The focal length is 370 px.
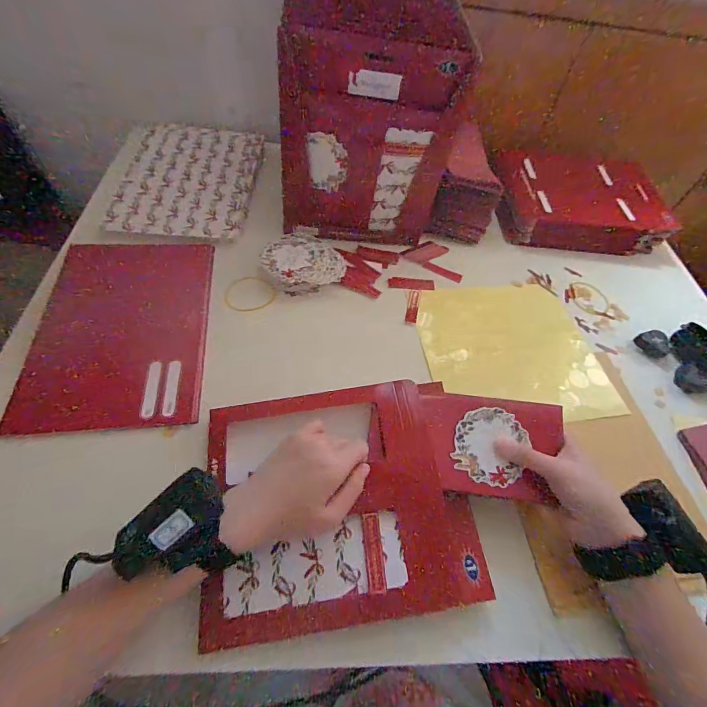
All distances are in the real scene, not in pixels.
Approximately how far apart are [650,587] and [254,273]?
0.520m

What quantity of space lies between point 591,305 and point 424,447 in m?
0.382

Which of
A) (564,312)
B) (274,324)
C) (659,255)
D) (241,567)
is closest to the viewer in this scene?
(241,567)

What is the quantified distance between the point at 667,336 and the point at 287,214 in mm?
544

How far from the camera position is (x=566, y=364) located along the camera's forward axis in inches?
18.99

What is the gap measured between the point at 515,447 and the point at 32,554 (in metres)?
0.391

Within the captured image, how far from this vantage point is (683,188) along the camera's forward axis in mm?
792

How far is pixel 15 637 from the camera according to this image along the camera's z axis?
24.6cm

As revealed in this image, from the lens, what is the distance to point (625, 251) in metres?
0.617

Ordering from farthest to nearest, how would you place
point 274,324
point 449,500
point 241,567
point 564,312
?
point 564,312
point 274,324
point 449,500
point 241,567

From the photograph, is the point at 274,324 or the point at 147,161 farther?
the point at 147,161

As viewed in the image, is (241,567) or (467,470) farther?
(467,470)

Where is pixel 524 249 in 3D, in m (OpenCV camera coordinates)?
(0.276, -0.167, 0.598)

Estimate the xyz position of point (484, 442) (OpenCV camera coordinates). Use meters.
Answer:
(0.121, 0.083, 0.345)

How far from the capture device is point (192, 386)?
1.331 feet

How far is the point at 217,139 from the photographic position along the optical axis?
0.633 m

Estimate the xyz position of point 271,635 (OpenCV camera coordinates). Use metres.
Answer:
(-0.065, 0.221, 0.292)

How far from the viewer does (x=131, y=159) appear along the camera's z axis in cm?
57.9

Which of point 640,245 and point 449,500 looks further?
point 640,245

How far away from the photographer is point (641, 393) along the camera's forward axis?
1.541 ft

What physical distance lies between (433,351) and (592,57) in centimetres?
59.6

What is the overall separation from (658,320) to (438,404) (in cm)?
40.3

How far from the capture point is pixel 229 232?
514 millimetres
